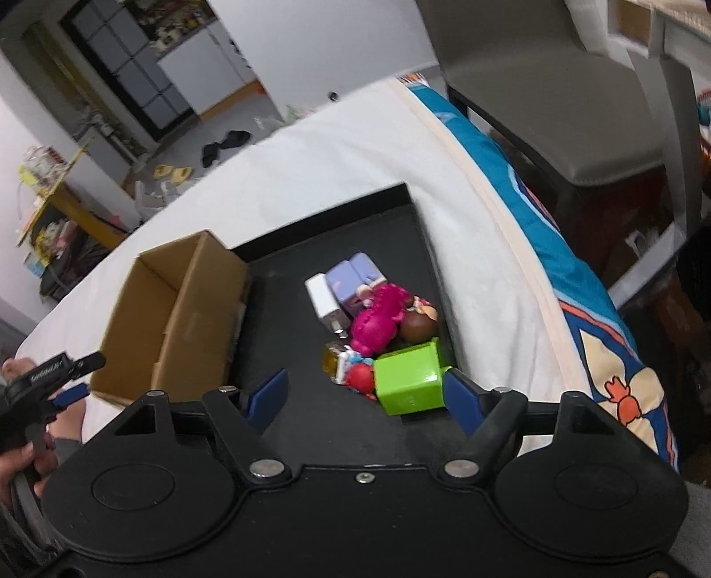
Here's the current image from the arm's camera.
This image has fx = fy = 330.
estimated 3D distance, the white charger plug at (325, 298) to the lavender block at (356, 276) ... 1.4 inches
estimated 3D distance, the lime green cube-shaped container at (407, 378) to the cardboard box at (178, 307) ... 8.5 inches
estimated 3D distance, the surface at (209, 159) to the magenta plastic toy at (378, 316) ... 74.4 inches
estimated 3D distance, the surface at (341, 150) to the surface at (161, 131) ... 126.4 inches
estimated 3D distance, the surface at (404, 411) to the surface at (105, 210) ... 78.4 inches
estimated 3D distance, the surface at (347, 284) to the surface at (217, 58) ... 103.4 inches
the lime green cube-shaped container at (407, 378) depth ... 8.9 inches
